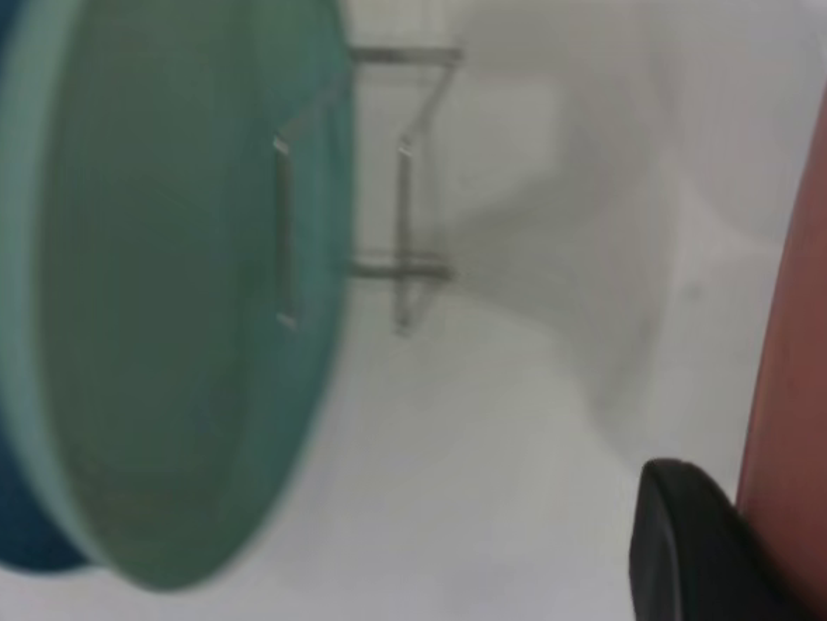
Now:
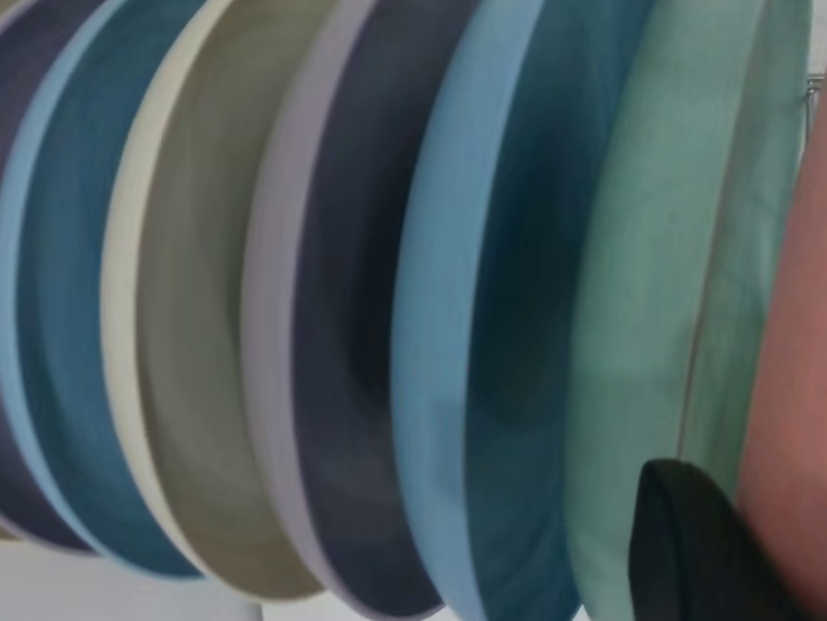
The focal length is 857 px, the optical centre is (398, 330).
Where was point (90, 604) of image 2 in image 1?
out of view
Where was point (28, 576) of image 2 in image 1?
out of view
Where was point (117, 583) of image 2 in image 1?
out of view
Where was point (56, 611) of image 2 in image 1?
out of view
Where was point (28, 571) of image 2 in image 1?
out of view
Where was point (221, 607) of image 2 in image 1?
out of view
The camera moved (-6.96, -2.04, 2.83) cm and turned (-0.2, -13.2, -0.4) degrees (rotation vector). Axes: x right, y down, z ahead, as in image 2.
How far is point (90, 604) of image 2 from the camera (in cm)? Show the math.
Match in image 1: out of view, so can't triangulate
Estimated depth ≈ 47.2 cm
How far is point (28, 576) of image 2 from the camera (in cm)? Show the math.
Match in image 1: out of view, so can't triangulate
Estimated depth ≈ 45.0 cm
